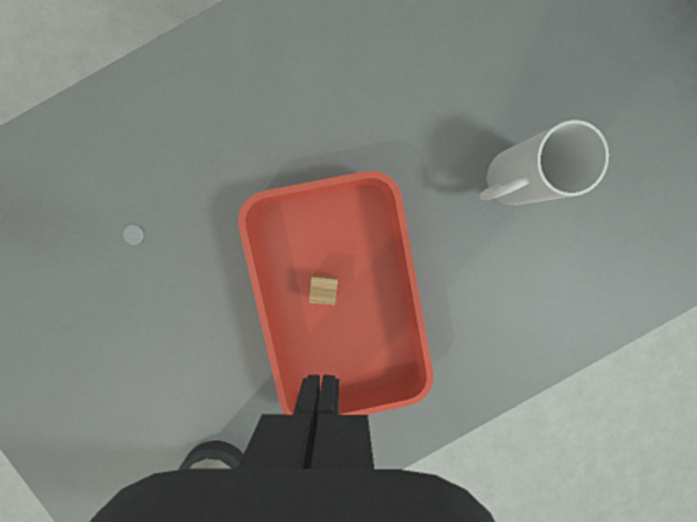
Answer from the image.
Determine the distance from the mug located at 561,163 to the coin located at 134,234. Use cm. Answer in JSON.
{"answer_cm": 53}
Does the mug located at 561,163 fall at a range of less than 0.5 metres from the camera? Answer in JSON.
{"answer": true}
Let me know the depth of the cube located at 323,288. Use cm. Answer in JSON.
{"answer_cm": 36}
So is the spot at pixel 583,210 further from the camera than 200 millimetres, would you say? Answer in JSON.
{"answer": true}
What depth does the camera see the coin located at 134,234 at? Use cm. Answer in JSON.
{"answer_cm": 38}
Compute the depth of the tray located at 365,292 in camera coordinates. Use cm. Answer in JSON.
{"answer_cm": 39}
